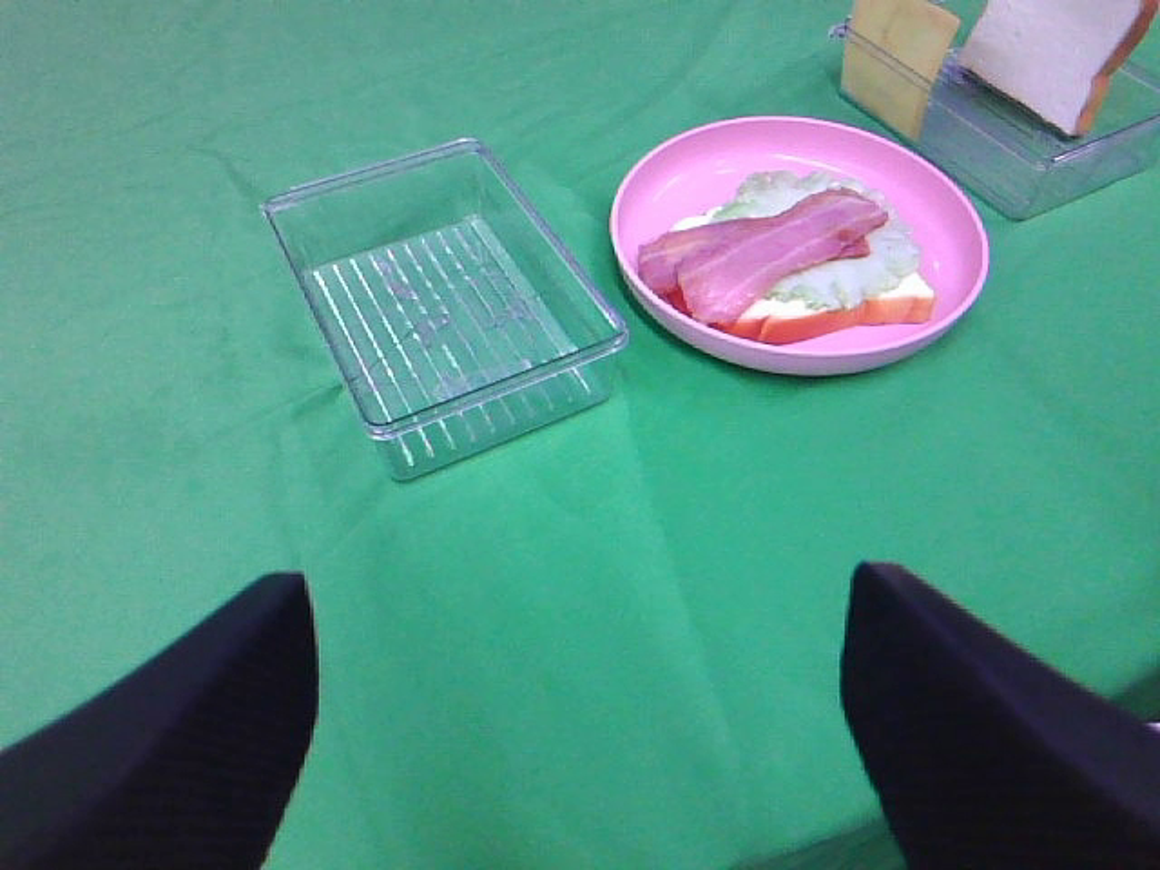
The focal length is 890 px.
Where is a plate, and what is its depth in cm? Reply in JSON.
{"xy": [695, 171], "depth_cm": 57.3}
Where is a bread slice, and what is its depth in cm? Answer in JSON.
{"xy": [1048, 53], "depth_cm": 61.0}
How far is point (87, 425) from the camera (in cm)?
46.0
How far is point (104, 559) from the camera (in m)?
0.409
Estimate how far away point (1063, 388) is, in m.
0.471
